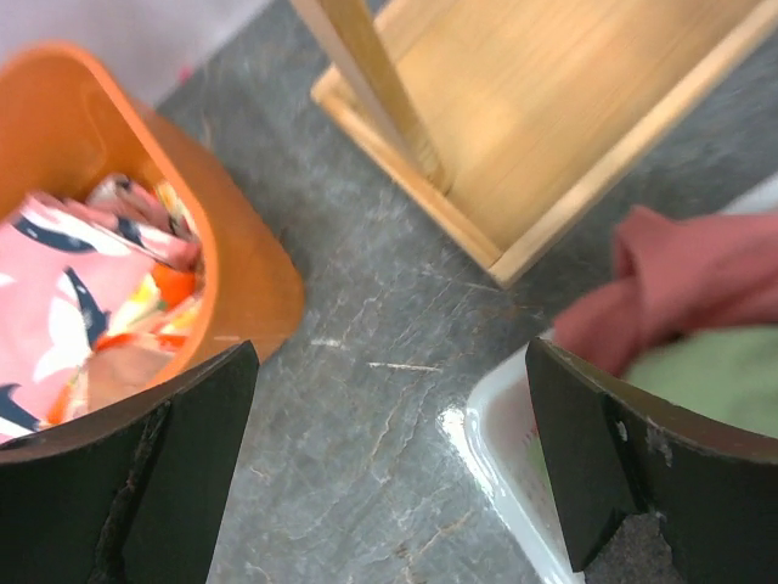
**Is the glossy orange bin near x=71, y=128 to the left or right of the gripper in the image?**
left

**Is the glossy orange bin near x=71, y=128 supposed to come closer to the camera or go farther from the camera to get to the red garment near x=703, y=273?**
closer

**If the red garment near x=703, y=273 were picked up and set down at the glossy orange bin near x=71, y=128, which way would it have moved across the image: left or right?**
left

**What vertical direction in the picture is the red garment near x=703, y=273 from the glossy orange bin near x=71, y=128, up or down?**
down

